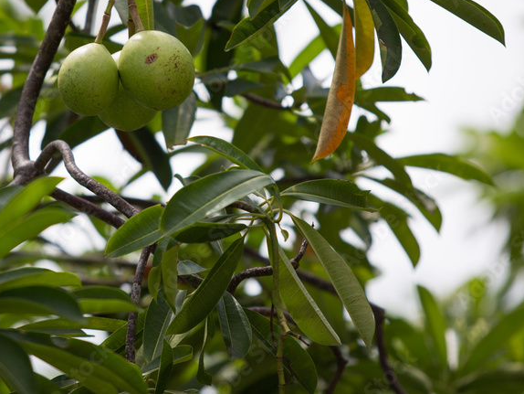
[request] Not the length, the width: how wide is the green fruit at <157, 69>? In inches, please. No need to be exact.
[reply] The true width of the green fruit at <157, 69> is 3 in.
[request] Which would the camera see as farther away: the green fruit at <157, 69> or the curved branch at <45, 62>?
[reply] Of the pair the green fruit at <157, 69> and the curved branch at <45, 62>, the one farther out is the curved branch.
